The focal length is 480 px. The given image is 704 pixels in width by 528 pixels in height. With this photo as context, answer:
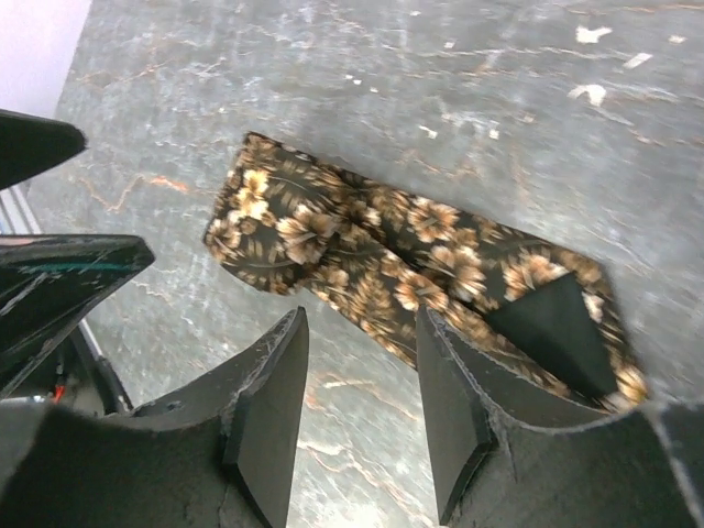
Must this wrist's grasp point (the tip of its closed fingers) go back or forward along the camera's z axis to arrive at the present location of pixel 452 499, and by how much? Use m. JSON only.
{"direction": "back", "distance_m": 0.059}

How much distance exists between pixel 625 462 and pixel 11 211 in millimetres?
694

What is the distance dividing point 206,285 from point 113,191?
16.7 cm

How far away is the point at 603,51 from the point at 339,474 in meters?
0.226

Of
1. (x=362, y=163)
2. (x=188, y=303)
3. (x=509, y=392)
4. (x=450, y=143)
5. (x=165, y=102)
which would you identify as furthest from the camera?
(x=165, y=102)

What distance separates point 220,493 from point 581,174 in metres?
0.173

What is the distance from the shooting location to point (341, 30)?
270 millimetres

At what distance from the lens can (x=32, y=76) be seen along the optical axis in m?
0.553

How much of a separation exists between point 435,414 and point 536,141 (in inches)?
5.26

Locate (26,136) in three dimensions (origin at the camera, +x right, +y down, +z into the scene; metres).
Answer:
(-0.145, -0.057, 0.215)

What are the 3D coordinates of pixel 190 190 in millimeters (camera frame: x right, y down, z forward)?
(-117, -53, 350)

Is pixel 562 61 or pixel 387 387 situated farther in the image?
pixel 387 387

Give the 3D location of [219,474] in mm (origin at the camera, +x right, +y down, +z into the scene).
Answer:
(-17, 27, 62)

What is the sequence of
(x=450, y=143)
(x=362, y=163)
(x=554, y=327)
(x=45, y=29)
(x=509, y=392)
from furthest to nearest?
1. (x=45, y=29)
2. (x=362, y=163)
3. (x=450, y=143)
4. (x=554, y=327)
5. (x=509, y=392)

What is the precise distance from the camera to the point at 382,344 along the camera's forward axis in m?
0.228

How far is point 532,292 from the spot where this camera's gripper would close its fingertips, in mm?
76

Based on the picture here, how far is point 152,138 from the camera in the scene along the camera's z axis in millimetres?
392

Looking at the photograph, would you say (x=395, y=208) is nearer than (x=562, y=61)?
No

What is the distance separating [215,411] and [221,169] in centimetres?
28.0

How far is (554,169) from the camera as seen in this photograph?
0.189 metres

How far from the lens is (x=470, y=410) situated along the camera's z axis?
0.074 meters

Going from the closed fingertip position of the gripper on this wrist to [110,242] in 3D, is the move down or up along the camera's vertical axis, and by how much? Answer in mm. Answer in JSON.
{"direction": "up", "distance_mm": 25}

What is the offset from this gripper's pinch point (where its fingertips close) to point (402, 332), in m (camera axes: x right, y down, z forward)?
(0.020, 0.014, 0.065)

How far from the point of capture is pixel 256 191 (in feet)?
0.726

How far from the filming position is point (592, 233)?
0.179 meters

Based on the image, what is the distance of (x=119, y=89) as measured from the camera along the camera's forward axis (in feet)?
1.435

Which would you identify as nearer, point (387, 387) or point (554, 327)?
point (554, 327)
